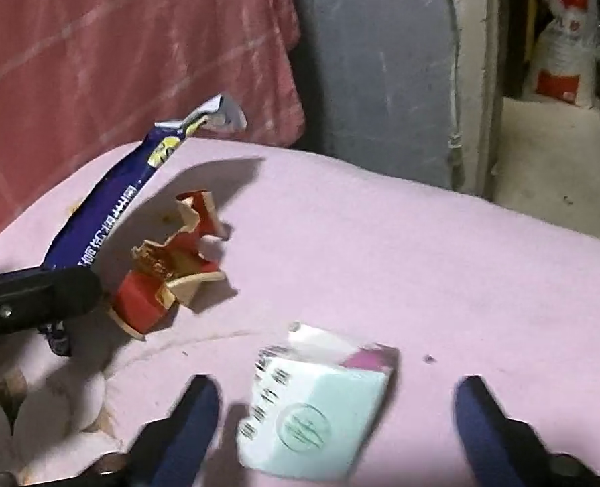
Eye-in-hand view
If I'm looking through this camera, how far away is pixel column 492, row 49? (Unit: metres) Looks like 0.481 metres.
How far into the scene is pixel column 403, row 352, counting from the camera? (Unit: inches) Pixel column 403, row 352 sits about 5.1 inches away.
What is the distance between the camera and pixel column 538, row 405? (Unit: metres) Pixel column 538, row 405 sits about 0.103 metres away.
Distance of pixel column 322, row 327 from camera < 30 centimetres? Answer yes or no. yes
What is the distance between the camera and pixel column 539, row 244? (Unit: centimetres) It's roughly 15.2 centimetres from the lens.
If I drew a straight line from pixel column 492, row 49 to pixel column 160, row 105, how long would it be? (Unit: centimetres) Around 43.2 centimetres.
